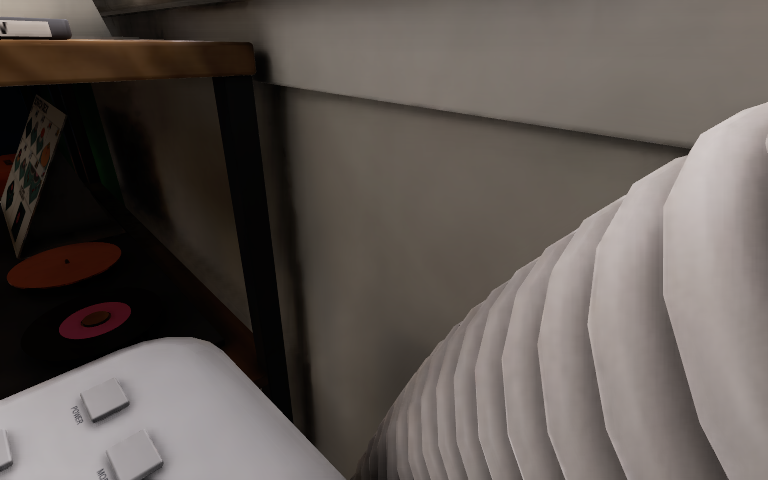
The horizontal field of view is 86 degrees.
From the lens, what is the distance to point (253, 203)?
1.515 ft

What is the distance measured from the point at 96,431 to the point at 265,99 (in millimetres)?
372

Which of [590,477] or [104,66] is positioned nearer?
[590,477]

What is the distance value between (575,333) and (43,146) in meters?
1.102

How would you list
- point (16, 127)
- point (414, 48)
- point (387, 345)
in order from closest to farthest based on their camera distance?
point (414, 48), point (387, 345), point (16, 127)

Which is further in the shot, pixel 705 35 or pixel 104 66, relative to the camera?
pixel 104 66

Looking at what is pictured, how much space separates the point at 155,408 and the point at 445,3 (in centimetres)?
29.0

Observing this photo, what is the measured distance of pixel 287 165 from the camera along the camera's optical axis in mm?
484

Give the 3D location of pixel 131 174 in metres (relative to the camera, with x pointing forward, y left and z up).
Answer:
(1.104, 0.679, 0.176)

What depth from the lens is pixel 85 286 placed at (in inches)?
28.82

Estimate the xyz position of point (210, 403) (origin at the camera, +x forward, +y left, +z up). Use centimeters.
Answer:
(22.9, 9.7, -9.1)

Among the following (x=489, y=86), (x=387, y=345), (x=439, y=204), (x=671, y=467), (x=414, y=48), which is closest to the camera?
(x=671, y=467)

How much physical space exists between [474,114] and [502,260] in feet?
0.346

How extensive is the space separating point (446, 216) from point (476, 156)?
57 millimetres

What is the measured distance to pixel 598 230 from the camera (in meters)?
0.120

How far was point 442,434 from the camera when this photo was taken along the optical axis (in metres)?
0.163

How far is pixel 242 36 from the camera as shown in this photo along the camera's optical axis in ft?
1.448

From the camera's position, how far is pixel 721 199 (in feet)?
0.244

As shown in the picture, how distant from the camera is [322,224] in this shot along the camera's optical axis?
1.527 feet

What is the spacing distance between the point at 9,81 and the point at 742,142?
0.410 meters

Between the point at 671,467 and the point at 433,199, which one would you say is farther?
the point at 433,199

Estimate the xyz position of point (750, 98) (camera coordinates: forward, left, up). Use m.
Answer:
(0.166, -0.148, 0.057)

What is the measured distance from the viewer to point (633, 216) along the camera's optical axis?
3.84 inches
